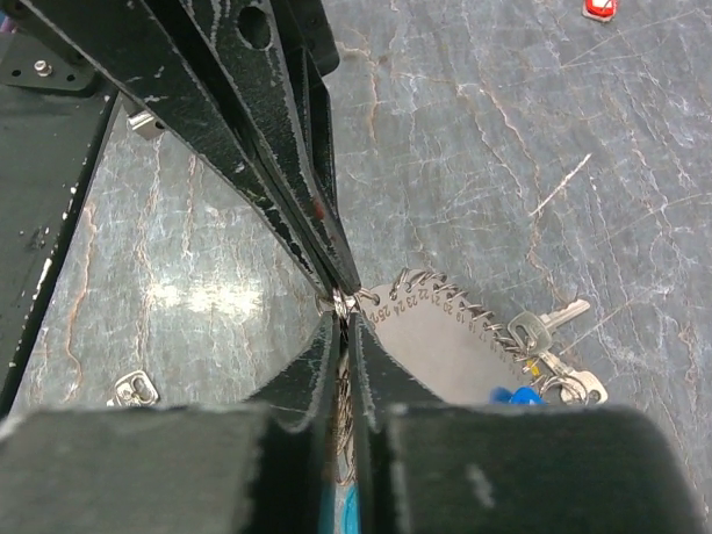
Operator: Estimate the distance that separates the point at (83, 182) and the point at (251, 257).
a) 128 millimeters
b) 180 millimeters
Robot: a)
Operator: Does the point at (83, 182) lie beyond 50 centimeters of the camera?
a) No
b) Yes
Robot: a)
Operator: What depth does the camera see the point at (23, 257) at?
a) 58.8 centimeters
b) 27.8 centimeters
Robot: b)
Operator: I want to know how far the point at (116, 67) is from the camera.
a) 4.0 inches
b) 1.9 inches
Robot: a)
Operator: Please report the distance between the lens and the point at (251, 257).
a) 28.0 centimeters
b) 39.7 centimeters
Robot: a)
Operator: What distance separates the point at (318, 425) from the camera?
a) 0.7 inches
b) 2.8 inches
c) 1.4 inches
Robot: b)
